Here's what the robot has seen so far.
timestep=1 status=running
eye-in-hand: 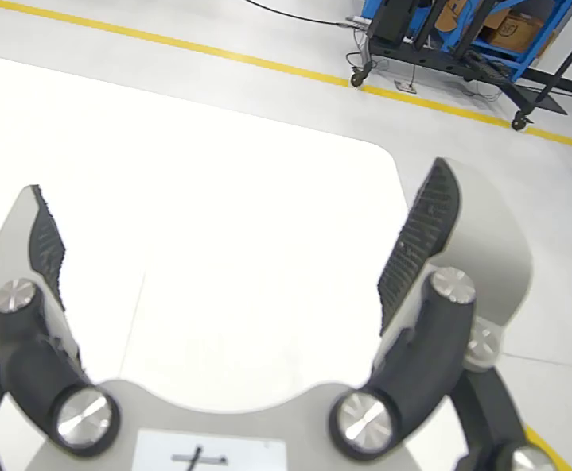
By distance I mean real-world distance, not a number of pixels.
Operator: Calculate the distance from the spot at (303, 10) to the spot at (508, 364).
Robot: 2.52 meters.
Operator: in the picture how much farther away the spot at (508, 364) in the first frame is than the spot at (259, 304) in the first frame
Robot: 0.89 meters.
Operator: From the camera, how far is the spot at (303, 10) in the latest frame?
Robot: 2.67 meters.
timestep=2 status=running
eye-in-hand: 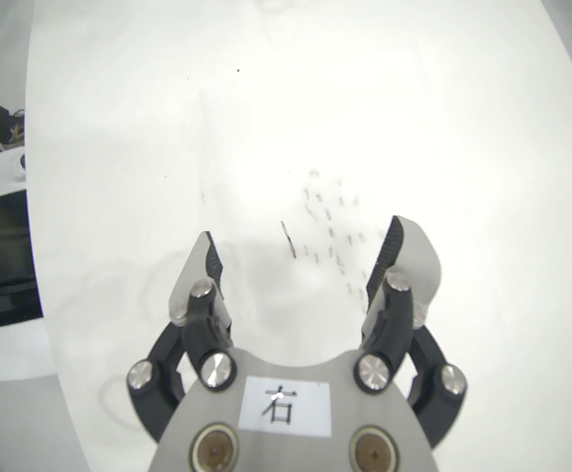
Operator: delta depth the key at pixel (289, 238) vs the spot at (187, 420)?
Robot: 0.12 meters.
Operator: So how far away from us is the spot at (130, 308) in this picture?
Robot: 0.16 meters.
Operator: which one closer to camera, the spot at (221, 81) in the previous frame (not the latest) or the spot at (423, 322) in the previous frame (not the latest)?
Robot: The spot at (423, 322) in the previous frame (not the latest).
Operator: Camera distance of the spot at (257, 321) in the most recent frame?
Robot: 0.16 meters.
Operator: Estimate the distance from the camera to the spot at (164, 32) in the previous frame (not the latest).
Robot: 1.94 meters.
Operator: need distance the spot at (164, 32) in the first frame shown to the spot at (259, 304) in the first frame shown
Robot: 2.10 meters.
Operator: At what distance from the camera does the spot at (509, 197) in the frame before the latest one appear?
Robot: 1.76 meters.
